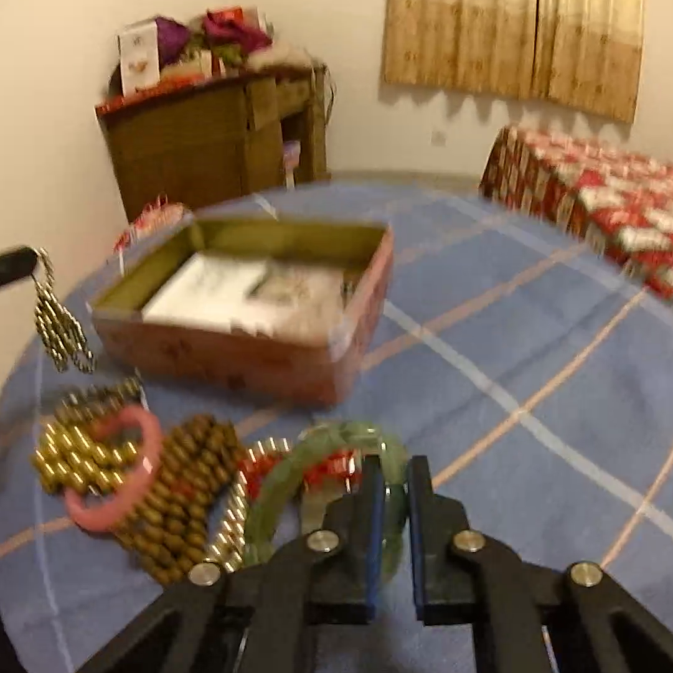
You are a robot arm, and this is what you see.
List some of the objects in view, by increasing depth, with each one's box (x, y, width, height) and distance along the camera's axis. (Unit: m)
- pink bangle: [65, 404, 97, 128]; 0.140 m
- white paper: [142, 253, 201, 90]; 0.286 m
- wooden desk: [98, 67, 230, 155]; 0.984 m

